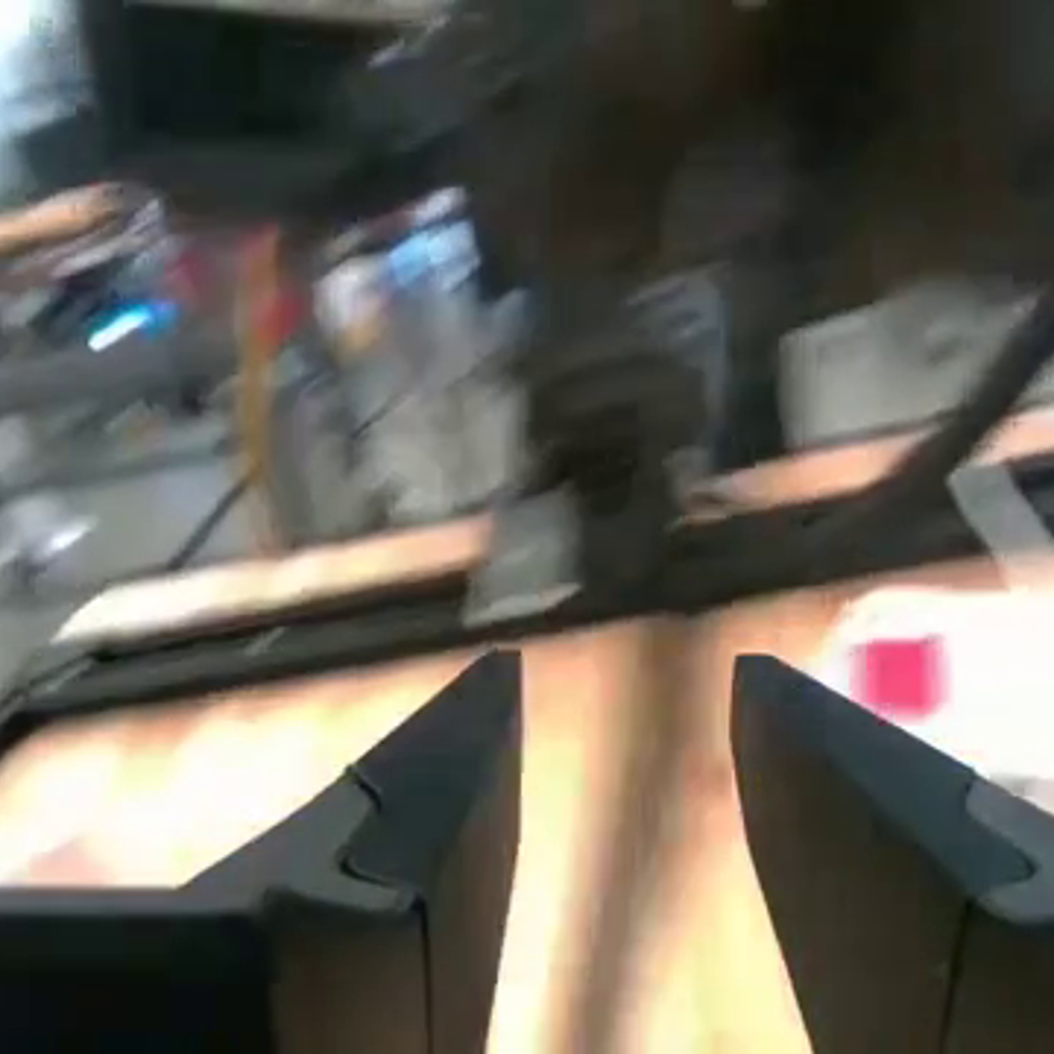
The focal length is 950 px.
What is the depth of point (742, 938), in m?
0.32
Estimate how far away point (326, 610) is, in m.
0.57
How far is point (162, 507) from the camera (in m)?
3.15
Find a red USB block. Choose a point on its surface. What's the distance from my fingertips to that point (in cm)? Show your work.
Where the fingertips would meet: pixel (640, 701), depth ≈ 11.0 cm
Red USB block: pixel (900, 663), depth ≈ 31.7 cm
Ahead = object depth − fingertip depth = 31.7 − 11.0 = 20.7 cm
Right of the fingertips ≈ 10.6 cm
Down from the fingertips ≈ 2.4 cm
Distance = √(ahead² + right² + down²) = √(20.7² + 10.6² + 2.4²) = 23.4 cm
